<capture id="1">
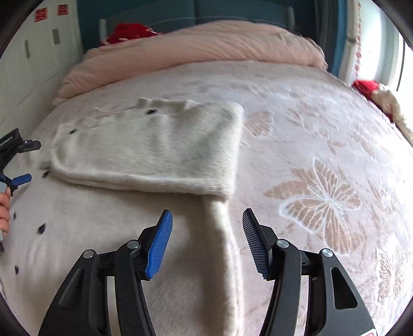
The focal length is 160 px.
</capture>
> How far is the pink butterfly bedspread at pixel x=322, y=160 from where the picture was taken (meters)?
Approx. 0.204 meters.
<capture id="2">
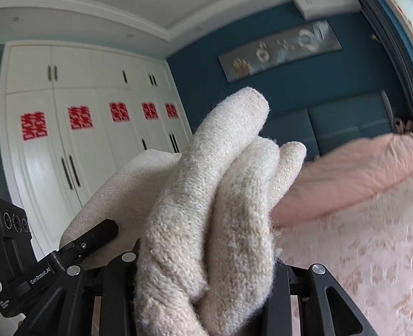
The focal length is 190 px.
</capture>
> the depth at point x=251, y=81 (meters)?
Approx. 1.909 meters.
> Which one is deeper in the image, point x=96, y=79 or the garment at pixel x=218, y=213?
Point x=96, y=79.
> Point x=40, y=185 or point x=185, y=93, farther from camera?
Point x=185, y=93.
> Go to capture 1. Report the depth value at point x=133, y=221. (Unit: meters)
Approx. 0.144 meters.
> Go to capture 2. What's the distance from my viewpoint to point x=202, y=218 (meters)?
Approx. 0.068 meters.
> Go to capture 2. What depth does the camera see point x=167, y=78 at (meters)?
Approx. 2.227 meters.
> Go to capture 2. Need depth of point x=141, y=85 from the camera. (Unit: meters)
Approx. 1.785 meters.
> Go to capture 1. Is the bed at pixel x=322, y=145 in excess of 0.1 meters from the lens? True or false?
True.
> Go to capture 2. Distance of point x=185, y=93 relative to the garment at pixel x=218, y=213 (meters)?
Approx. 2.458 meters.
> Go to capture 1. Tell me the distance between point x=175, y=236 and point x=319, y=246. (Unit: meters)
Approx. 0.149 meters.
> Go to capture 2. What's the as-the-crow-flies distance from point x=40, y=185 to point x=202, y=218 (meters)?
Approx. 1.190 meters.
